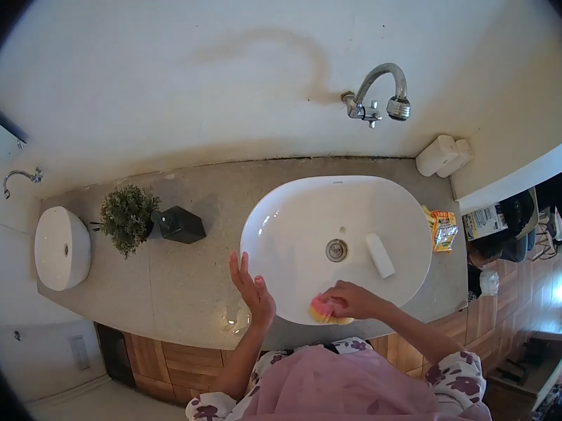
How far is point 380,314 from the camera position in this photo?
15.27 inches

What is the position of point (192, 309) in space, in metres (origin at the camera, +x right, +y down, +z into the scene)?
(-0.279, 0.308, 0.586)

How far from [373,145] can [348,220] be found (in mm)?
249

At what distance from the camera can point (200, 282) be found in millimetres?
607

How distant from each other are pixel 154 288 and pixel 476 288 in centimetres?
196.7

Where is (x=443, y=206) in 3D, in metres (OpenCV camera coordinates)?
(0.591, -0.016, 0.628)

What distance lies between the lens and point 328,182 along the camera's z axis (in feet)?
1.765

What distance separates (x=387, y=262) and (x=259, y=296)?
342mm

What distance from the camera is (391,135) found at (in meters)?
0.566

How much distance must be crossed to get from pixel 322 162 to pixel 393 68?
1.539 feet

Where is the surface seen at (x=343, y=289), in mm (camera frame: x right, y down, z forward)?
(143, 181, 460)

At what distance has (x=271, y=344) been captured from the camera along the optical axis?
0.572 meters

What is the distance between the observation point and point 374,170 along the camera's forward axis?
0.657 m

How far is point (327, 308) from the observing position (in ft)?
1.443

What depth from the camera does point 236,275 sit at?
434 millimetres

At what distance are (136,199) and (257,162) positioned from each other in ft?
1.285

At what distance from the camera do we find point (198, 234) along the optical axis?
597 mm

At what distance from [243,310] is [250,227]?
10.46 inches
